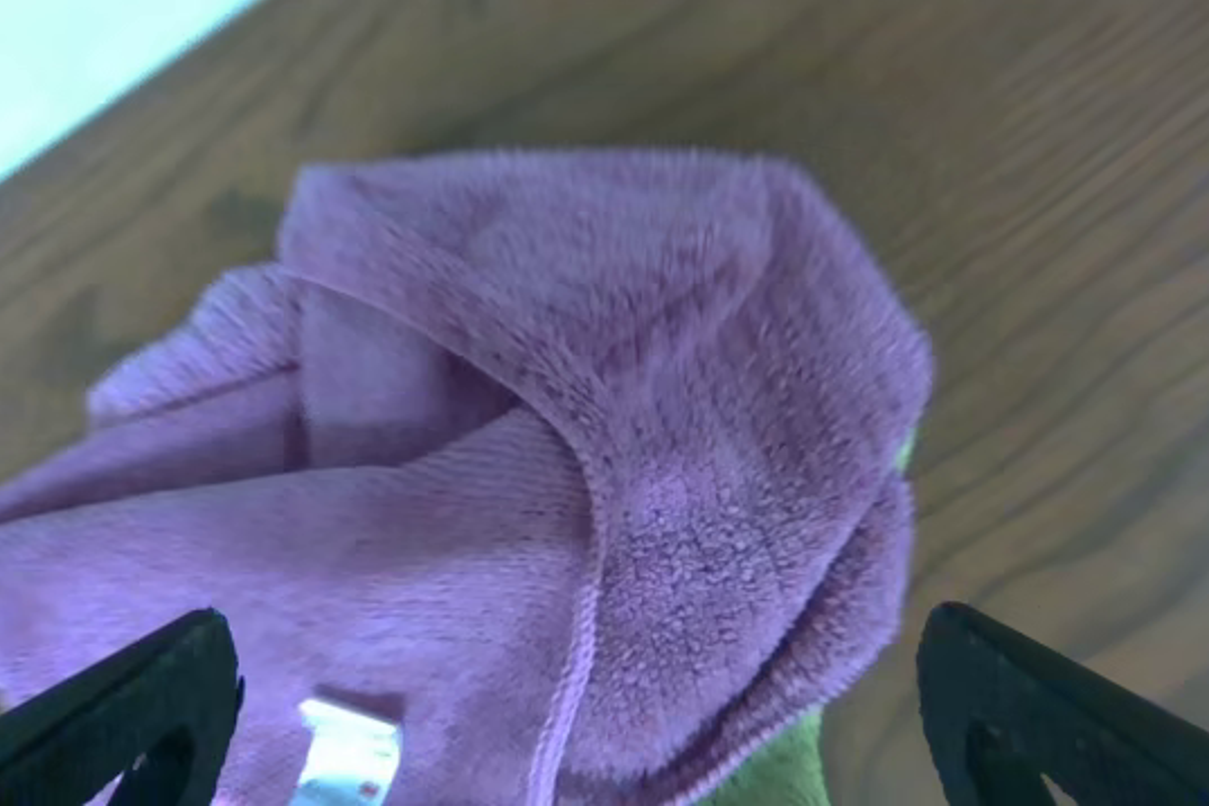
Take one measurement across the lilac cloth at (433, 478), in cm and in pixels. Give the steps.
Real size ≈ 21.6 cm
Edge pixels: (19, 478), (899, 478)
Size in pixels = 899 − 19 = 880 px
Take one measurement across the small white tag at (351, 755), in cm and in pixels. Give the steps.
Real size ≈ 2.1 cm
Edge pixels: (309, 752), (399, 760)
Size in pixels = √((399 − 309)² + (760 − 752)²) = 90 px
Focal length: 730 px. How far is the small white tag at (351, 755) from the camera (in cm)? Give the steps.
Depth = focal length × real size ÷ size in pixels = 730 × 2.1 ÷ 90 = 17.0 cm
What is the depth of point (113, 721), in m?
0.071
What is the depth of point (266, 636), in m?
0.153
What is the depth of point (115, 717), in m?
0.071
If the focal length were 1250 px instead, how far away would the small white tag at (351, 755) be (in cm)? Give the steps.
Depth = focal length × real size ÷ size in pixels = 1250 × 2.1 ÷ 90 = 29.2 cm
